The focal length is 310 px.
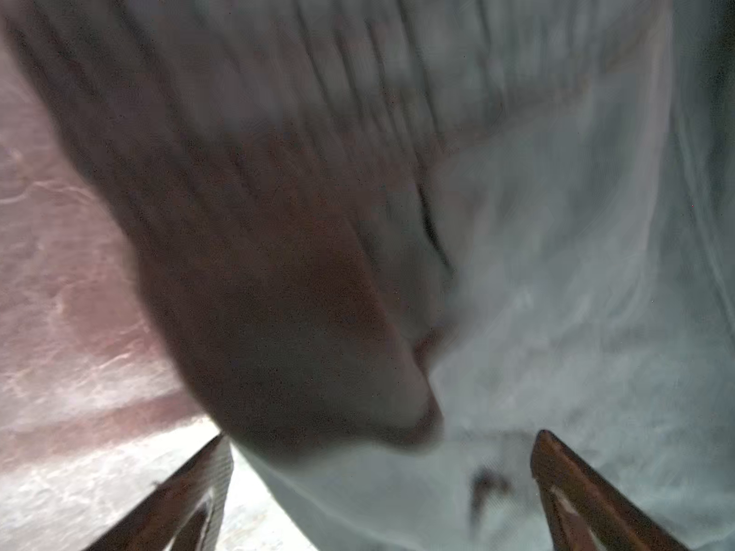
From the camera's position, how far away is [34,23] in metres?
0.07

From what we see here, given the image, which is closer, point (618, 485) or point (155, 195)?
point (155, 195)

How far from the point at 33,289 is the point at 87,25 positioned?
0.06 meters

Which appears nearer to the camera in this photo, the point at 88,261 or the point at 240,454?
the point at 88,261

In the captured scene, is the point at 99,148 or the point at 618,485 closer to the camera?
the point at 99,148

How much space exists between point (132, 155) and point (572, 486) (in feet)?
0.45

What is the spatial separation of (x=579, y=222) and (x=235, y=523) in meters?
0.16

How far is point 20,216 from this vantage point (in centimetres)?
8.0

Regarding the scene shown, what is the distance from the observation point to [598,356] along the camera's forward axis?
5.22 inches

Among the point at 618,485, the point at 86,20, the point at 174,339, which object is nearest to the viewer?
the point at 86,20

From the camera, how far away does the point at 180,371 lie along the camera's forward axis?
0.10 metres

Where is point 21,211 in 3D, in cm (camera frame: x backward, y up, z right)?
(-8.0, 1.5, -8.4)

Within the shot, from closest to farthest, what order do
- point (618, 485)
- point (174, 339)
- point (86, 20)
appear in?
point (86, 20) < point (174, 339) < point (618, 485)

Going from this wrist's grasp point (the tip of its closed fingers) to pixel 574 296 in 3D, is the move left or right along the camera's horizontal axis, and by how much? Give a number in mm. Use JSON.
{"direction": "right", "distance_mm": 74}

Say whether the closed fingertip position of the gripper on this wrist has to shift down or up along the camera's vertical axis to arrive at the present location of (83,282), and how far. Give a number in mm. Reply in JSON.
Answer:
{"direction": "up", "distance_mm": 49}

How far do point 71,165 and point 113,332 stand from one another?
4.3cm

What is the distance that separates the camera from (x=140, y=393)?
0.327ft

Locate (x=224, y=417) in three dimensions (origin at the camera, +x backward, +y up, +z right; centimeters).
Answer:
(-10.9, -4.5, -4.9)

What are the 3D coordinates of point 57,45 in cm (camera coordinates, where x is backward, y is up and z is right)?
(-7.4, 4.9, -7.1)

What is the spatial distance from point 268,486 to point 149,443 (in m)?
0.04

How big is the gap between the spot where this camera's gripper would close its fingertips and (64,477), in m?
0.10

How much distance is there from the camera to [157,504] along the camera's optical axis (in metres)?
0.07

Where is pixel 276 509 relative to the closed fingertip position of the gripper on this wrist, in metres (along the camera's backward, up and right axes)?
(-0.033, -0.038, -0.040)

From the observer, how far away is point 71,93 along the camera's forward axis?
0.08 m

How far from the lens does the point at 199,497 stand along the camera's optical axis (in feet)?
0.26

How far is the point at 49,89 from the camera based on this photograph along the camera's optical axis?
7.6 centimetres
